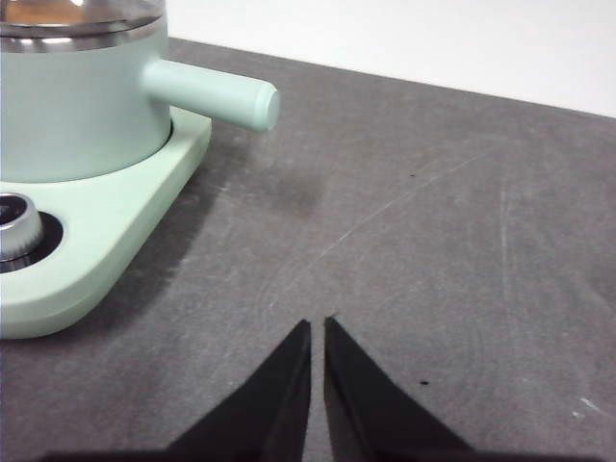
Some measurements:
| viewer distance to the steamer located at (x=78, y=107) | 25.1 cm |
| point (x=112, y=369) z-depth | 24.1 cm |
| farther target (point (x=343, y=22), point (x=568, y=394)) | Point (x=343, y=22) |
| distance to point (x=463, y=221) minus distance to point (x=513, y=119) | -21.7 cm |
